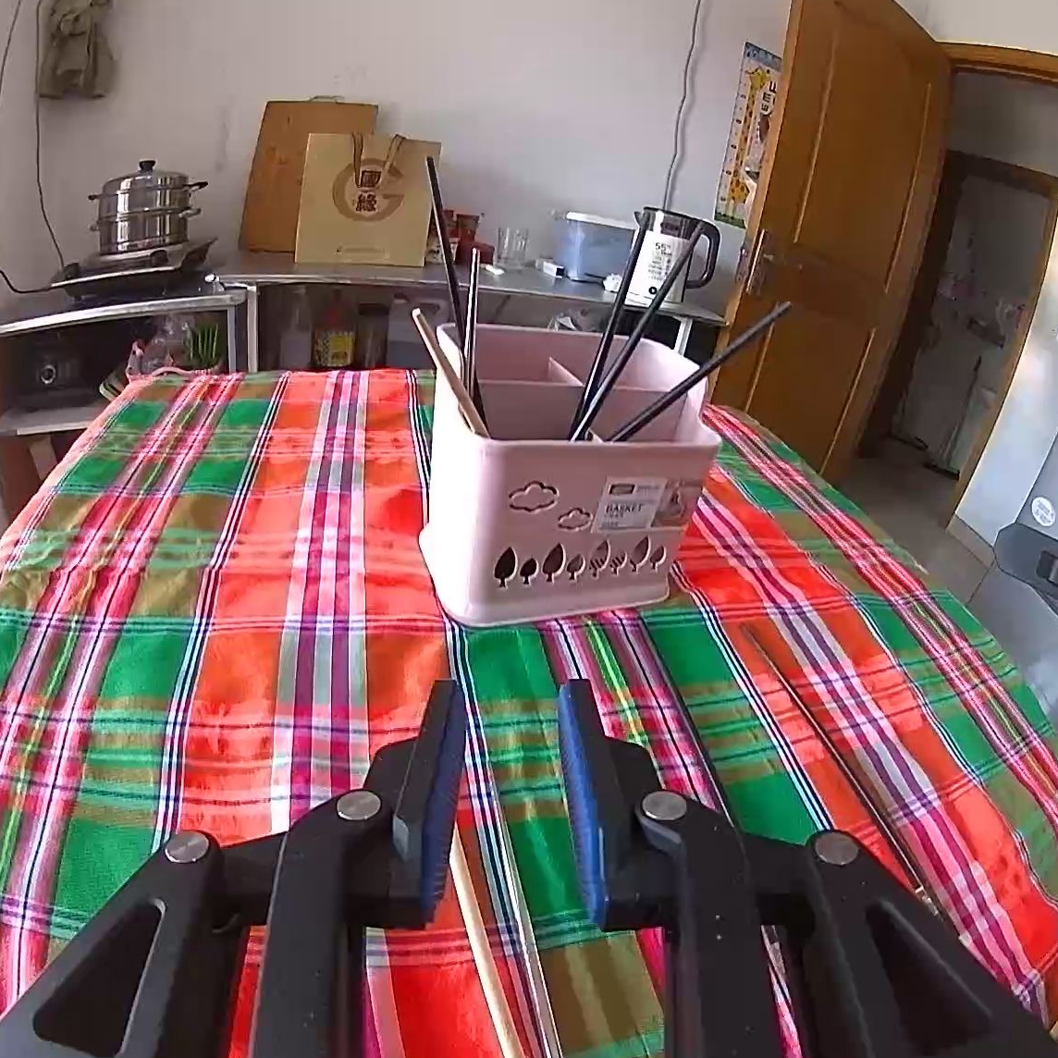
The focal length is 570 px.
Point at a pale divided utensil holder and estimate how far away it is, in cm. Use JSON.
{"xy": [541, 525], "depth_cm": 28.9}
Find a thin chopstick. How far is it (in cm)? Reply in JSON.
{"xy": [587, 417], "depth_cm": 29.8}
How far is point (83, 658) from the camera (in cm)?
22.8
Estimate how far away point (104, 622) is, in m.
0.251
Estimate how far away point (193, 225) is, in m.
1.181
